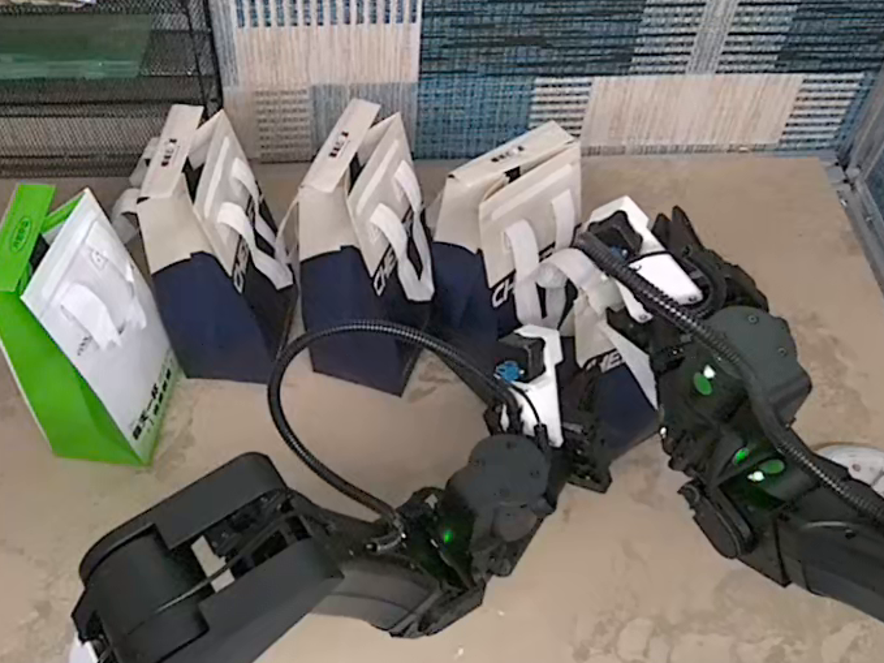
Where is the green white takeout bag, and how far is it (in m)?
(72, 317), 0.808 m
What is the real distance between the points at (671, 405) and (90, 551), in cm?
39.4
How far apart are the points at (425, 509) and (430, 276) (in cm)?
25.8
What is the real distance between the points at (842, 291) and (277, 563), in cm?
85.2
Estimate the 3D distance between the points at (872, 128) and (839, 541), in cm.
82.3
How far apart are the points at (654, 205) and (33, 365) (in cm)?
74.7
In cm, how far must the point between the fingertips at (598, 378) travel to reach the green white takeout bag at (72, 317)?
45.4
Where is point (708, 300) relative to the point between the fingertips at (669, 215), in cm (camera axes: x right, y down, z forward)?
0.2, 6.5, -8.2
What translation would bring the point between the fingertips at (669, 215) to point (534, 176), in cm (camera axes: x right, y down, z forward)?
-10.1, -3.5, 4.4
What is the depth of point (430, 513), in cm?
76.0
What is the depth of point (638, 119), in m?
1.238
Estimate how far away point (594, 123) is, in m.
1.240
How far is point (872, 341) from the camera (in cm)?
107.5
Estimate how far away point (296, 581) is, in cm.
54.0
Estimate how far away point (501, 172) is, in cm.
84.1
